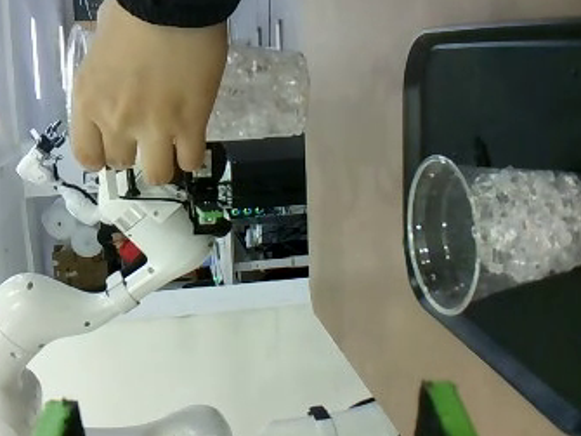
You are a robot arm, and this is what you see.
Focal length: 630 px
**Question:** From where this photo was taken, how far away is point [557, 224]? Round it. Don't use digits.
**Answer:** Thirty-four centimetres

**Question:** I'm trying to figure out how much farther back point [210, 353] is than point [432, 228]. Any idea? Round it. Don't use digits.
**Answer:** Seventy centimetres

**Question:** How far away from the viewer does point [533, 261] sit? Round it. Don't use digits.
**Answer:** Thirty-four centimetres

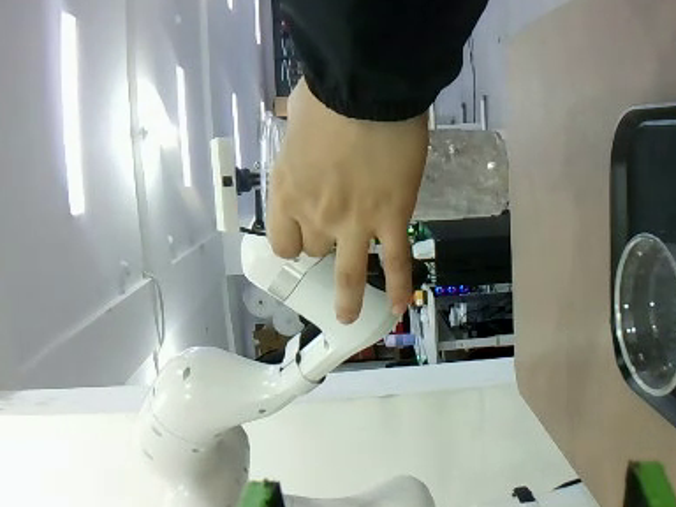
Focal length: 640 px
**Question:** From where this photo was taken, how far away is point [465, 433]? Round it. Don't use digits.
**Answer:** One hundred seven centimetres

**Question:** I'm trying to figure out how much farther back point [301, 433] is than point [661, 263]. Any idea? Round it. Don't use digits.
**Answer:** Seventy-four centimetres

**Question:** How far away from the viewer does point [581, 122] sit? Round it. Don't use digits.
**Answer:** Seventy-one centimetres

